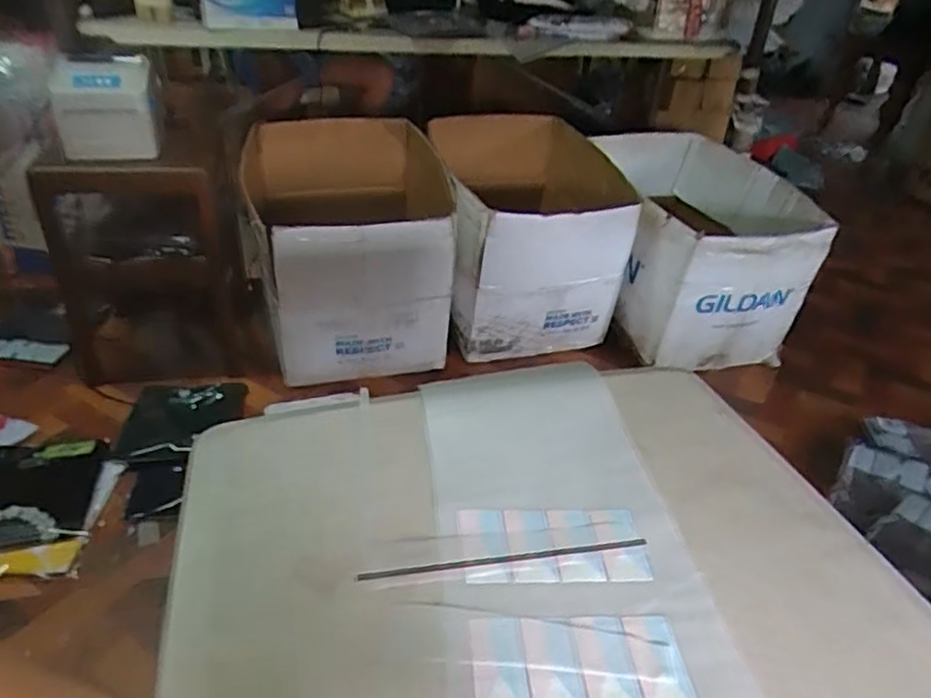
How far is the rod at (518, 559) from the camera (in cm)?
44.3
